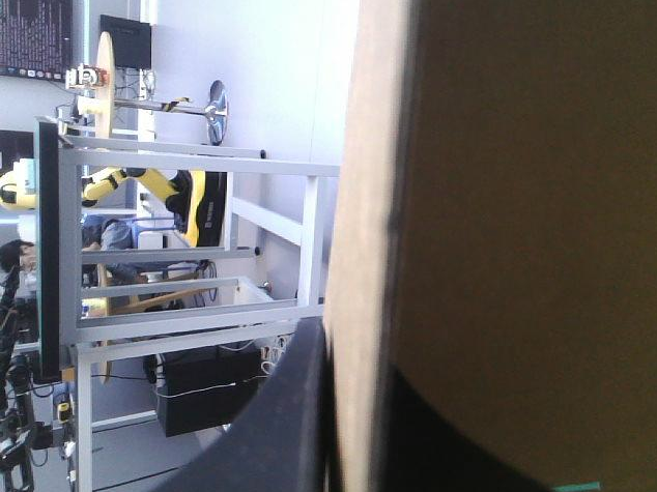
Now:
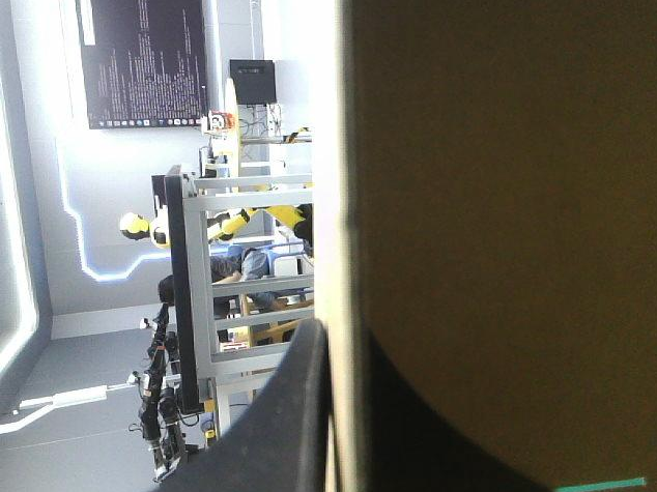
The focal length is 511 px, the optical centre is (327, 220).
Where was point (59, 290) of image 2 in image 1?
out of view
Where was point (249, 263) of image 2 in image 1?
[110, 235]
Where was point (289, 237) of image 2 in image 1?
[155, 212]
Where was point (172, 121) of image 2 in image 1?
[25, 72]
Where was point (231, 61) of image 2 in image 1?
[102, 16]
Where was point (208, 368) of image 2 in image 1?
[72, 334]
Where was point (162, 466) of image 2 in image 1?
[7, 439]
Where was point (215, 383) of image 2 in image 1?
[77, 351]
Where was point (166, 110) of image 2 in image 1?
[18, 58]
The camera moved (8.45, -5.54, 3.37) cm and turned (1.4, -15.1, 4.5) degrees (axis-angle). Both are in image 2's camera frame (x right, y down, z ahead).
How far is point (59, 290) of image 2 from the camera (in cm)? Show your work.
Same point in image 1: out of view, so can't triangulate
Depth by eye ~ 588.8 cm
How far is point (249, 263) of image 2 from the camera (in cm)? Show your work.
Same point in image 1: (110, 235)
Lens distortion: small
With the camera's turn undone = (110, 235) rotated by (-1.4, 15.1, -4.5) degrees = (258, 257)
Disparity in x = 258 - 249 = 9 px, too small to triangulate
Depth by eye ~ 459.8 cm
